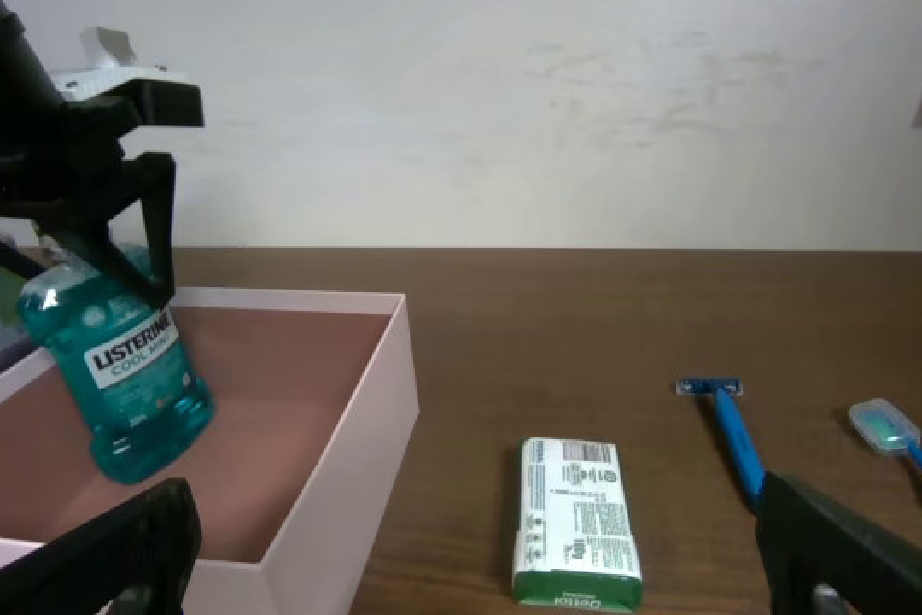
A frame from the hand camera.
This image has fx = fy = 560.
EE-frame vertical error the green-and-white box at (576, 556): 134 mm down
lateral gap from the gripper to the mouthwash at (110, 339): 190 mm left
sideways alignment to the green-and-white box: 50 mm right
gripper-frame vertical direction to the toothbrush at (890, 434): down
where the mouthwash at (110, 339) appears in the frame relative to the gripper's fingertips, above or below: above
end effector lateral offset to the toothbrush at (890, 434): 252 mm right
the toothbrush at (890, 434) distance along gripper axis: 194 mm
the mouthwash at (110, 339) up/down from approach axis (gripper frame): 67 mm down
